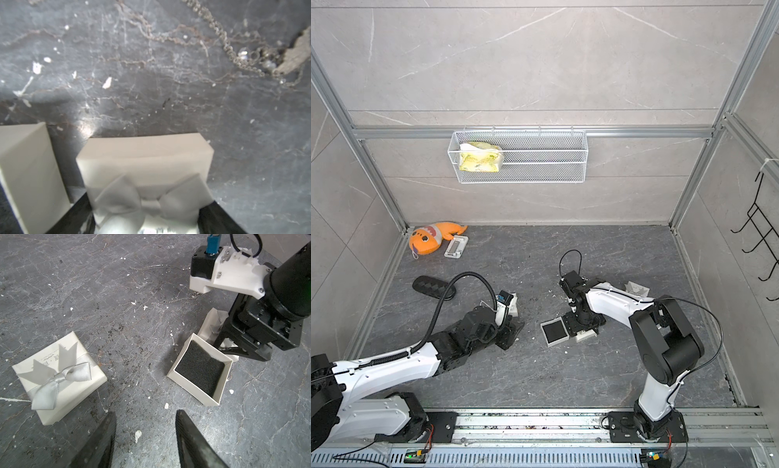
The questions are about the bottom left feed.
### For this image, determine the depth of the bench at [80, 294]. Give it in centimetres.
23.2

### Between the spot at pixel [59, 258] and the spot at pixel [62, 371], which is nearer the lens?
spot at pixel [62, 371]

### Work out how far the spot at pixel [65, 429] is from the camera's viewpoint. Give it in centimetres.
15.6

### in the picture how much farther away the spot at pixel [47, 437] is than the spot at pixel [95, 452]
Give it in centimetres.
8.8

### Give an estimate of the distance between the bench at [80, 294] and the spot at pixel [55, 271]. Give it in centimetres.
7.7

### Next, the distance between the spot at pixel [47, 437] and the spot at pixel [62, 371]. Give it in centimetres.
7.7

### Compute the depth of the spot at pixel [127, 307] in camera coordinates. Give it in centimetres.
24.5

